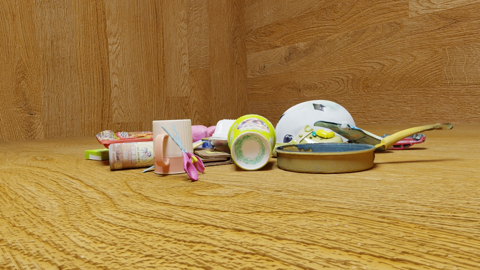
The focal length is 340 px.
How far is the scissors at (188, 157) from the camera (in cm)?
62.6
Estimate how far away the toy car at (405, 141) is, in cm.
93.4
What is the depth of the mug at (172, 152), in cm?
69.5
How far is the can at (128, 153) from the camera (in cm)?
78.1
